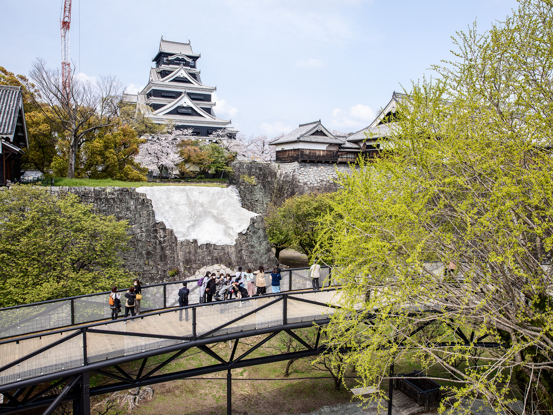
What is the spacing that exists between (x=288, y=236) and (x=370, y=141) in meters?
14.0

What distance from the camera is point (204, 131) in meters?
44.2

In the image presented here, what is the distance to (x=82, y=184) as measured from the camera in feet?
72.1

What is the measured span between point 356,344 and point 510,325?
11.3 ft

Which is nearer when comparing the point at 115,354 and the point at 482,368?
the point at 115,354

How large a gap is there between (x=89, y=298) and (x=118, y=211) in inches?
458

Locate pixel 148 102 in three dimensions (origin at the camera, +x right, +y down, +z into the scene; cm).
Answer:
(-1536, -1262, 4511)

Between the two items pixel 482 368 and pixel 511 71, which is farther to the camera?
pixel 482 368

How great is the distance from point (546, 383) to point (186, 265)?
711 inches

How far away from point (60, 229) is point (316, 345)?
11.3m

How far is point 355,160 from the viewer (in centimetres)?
3460

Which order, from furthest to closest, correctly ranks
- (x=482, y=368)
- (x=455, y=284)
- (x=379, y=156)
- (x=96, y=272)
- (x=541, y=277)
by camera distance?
(x=379, y=156) > (x=96, y=272) > (x=482, y=368) > (x=455, y=284) > (x=541, y=277)

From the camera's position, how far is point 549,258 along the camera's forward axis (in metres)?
14.1

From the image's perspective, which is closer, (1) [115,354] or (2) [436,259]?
(1) [115,354]

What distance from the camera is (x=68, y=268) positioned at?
47.6 feet

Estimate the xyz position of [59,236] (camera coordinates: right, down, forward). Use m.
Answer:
(-8.60, 1.15, 15.06)

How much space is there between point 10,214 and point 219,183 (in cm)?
1624

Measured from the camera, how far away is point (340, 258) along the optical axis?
10.5m

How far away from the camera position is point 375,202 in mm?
10358

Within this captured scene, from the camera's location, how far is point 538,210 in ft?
24.7

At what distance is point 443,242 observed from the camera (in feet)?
27.3

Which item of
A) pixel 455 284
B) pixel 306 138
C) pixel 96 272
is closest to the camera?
pixel 455 284

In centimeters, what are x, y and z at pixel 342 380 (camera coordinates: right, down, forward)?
(205, 534, 1144)
